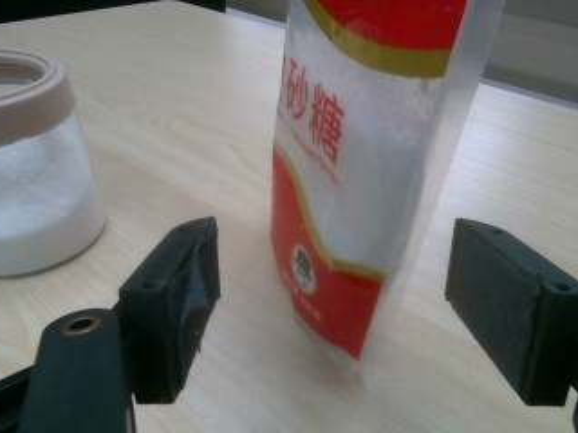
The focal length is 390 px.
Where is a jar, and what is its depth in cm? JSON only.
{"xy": [0, 163], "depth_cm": 16.9}
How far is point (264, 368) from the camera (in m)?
0.18
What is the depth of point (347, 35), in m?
0.11
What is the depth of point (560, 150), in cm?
35.6
